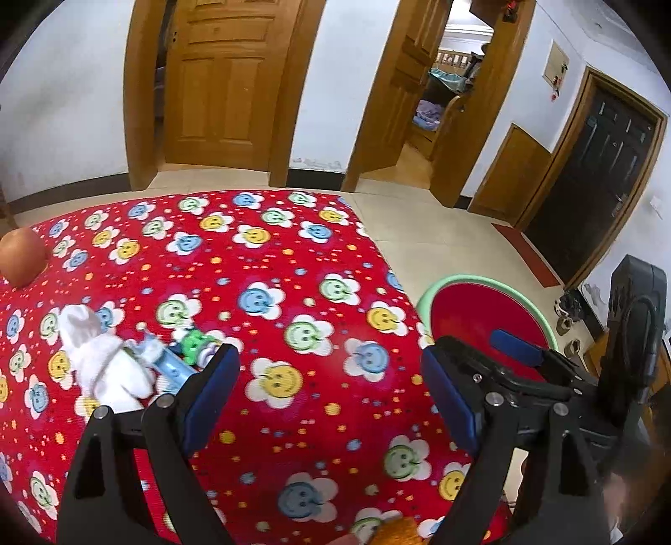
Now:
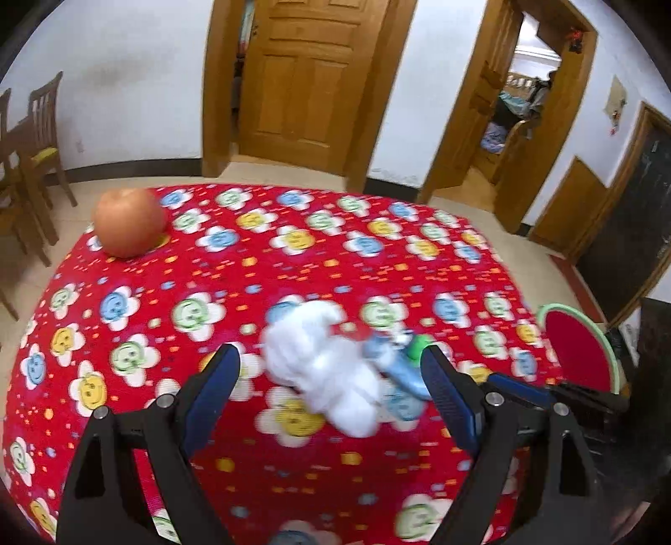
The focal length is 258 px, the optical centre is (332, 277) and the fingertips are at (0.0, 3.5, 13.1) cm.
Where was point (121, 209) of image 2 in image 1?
[11, 248]
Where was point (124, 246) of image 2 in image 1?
[18, 277]
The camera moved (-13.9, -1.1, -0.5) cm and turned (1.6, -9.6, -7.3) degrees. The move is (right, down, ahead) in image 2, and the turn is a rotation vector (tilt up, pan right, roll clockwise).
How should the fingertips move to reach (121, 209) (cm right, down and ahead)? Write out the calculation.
Match in image 1: (11, 248)
Lens distortion: too large to triangulate
Depth by eye ≈ 16.1 cm
Right of the camera ≈ -18.2 cm
Down from the camera ≈ -5.9 cm
Offset = (right, down, depth) − fingertips = (-18.2, -5.9, 16.1) − (0.0, 3.5, 13.1) = (-18.2, -9.4, 3.0) cm
Is that point where the fingertips would close? no
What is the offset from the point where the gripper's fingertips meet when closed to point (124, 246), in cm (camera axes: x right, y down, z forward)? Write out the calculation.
Match in image 1: (18, 277)
Lens distortion: too large to triangulate
Depth by eye ≈ 17.3 cm
Right of the camera ≈ -18.5 cm
Down from the camera ≈ -2.8 cm
Offset = (right, down, depth) − fingertips = (-18.5, -2.8, 17.3) − (0.0, 3.5, 13.1) = (-18.5, -6.3, 4.2) cm
Is that point where the fingertips would close? no
